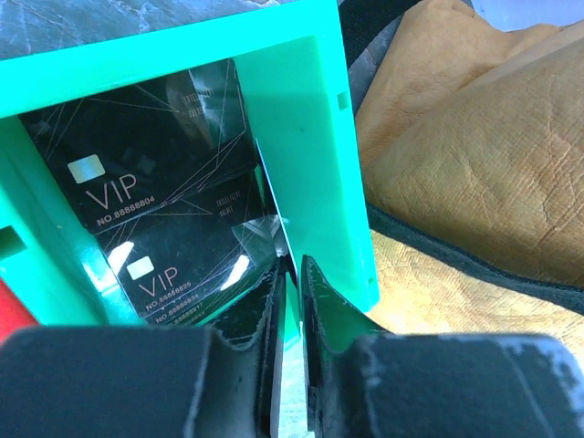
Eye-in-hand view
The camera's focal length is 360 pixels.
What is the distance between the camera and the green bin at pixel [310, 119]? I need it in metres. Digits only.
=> 0.142
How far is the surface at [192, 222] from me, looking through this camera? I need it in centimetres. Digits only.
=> 17.9
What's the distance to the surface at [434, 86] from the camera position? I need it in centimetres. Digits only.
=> 21.9
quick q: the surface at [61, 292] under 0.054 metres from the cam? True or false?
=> False
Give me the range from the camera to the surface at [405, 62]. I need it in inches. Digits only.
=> 8.8
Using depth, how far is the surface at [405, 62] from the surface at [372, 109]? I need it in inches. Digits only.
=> 1.4
